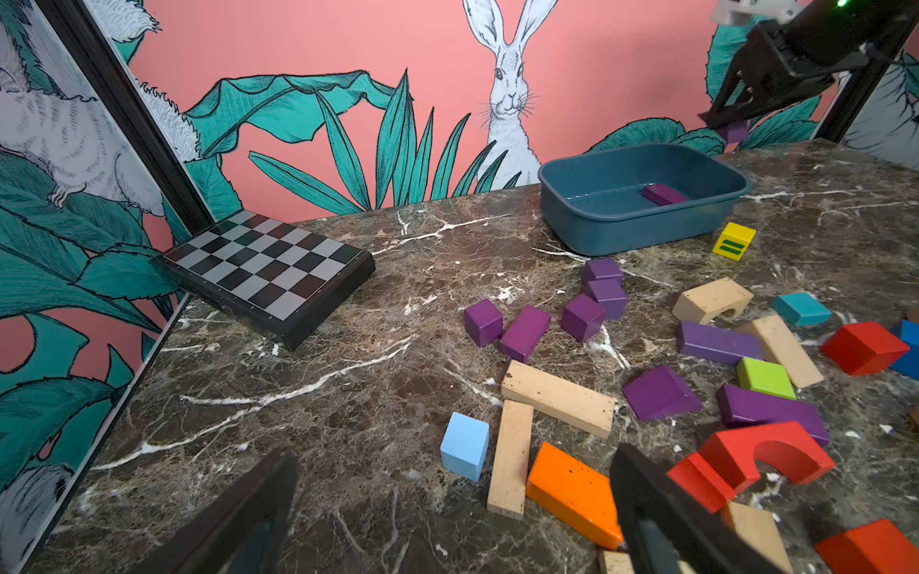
Am I, at my fingertips, closer than 70 mm to the light blue cube at <464, 447>? Write 1 for yes and 0 for no.
=> 0
Should the arm shift up or down, in the image from its camera, to be aimed at the orange block at <566, 487>? Answer in a sentence.
=> To face the orange block at <566, 487> head-on, the arm should shift in its camera frame down.
Where is the orange block at <566, 487> left-right relative to the gripper fingers, and how far? Answer in a sentence.
=> The lateral move that lines the hand up with the orange block at <566, 487> is 75 mm to the right.
